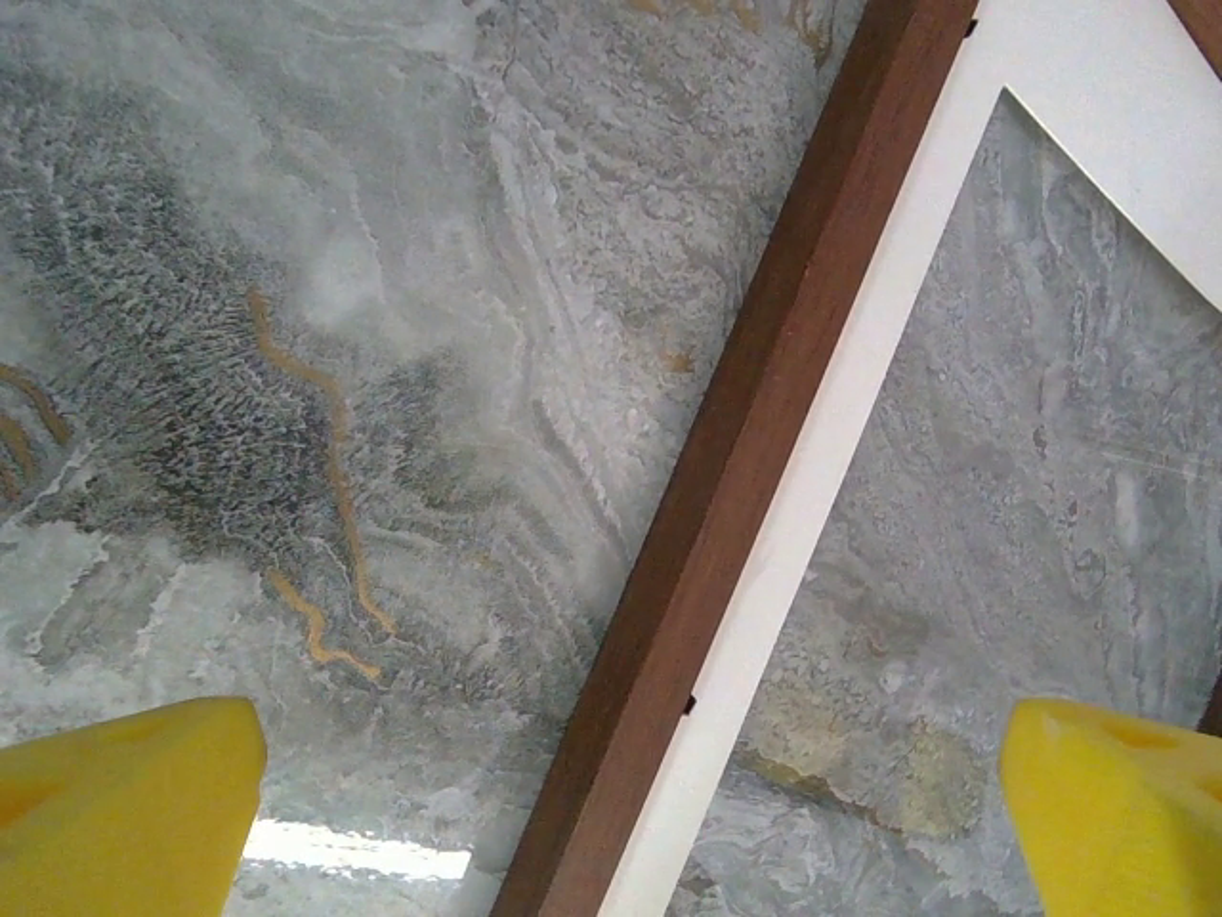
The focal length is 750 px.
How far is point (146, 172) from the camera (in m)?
0.10
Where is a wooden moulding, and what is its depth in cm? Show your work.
Location: (902, 52)
Edges: (688, 439), (779, 477)
Apparent size = √((779 − 688)² + (477 − 439)²) = 99 px
Real size ≈ 2.0 cm
Depth = focal length × real size / apparent size = 750 × 2.0 / 99 = 15.2 cm
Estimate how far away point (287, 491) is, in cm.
12.3
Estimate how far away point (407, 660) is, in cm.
13.9
